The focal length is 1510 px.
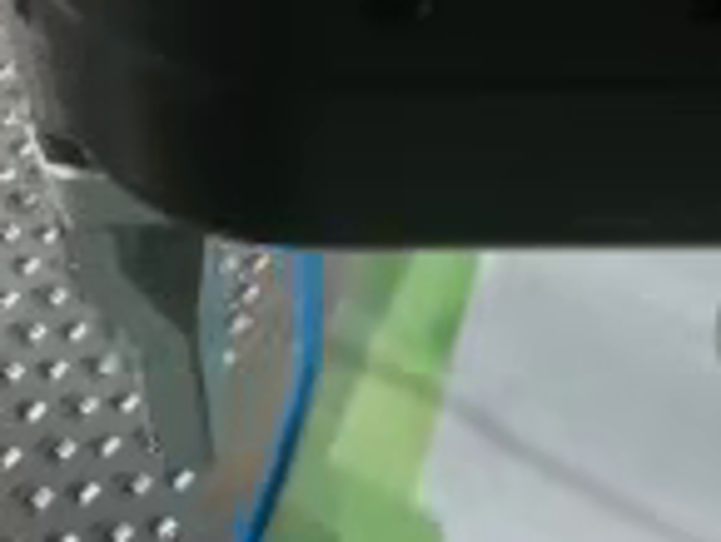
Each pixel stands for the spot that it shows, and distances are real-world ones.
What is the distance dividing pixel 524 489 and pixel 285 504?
94 millimetres

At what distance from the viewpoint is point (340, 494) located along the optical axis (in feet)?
1.312

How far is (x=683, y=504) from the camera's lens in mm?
497

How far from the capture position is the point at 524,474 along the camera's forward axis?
0.458m

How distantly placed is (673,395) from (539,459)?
0.367ft

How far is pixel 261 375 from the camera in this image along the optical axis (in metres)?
0.429

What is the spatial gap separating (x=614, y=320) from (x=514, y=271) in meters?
0.047

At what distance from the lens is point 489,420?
1.550 ft

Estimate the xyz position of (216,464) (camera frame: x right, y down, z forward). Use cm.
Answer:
(-3.7, 5.0, 38.6)

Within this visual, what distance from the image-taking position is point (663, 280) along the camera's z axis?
64.1cm

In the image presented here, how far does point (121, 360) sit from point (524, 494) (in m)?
0.128

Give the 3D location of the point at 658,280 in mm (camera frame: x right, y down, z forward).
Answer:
(126, 4, 639)

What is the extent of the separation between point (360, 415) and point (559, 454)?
7.8 centimetres

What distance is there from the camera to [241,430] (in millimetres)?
403

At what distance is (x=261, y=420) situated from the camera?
41.1cm

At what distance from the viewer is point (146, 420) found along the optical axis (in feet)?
1.271

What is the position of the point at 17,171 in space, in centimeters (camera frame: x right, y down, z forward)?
(-10.3, -3.0, 45.9)
